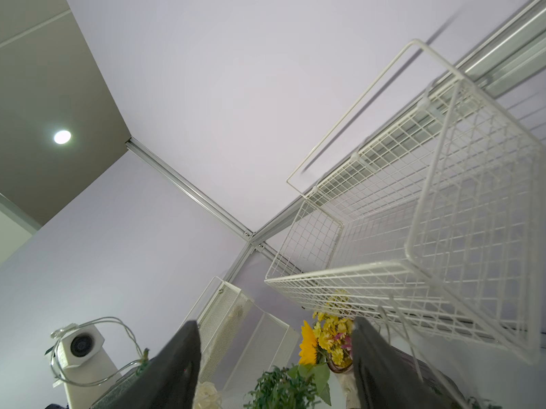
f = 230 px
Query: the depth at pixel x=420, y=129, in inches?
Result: It's 8.2 in away.
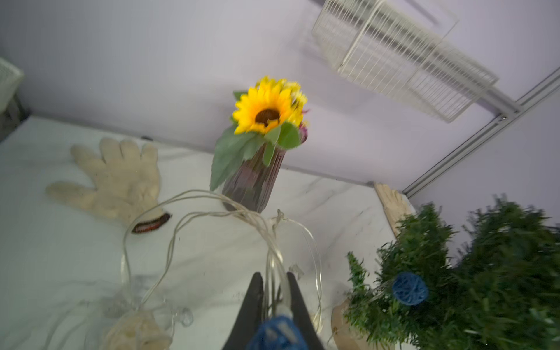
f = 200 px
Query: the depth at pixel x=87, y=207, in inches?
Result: It's 12.4 in away.
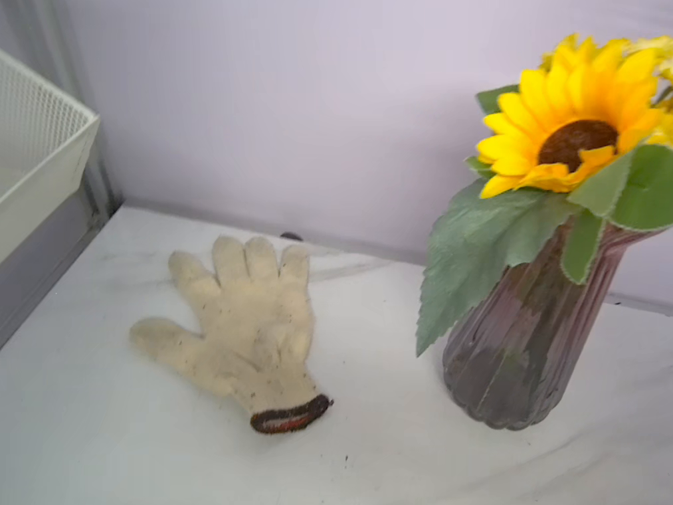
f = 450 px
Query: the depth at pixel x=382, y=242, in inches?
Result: It's 20.7 in away.
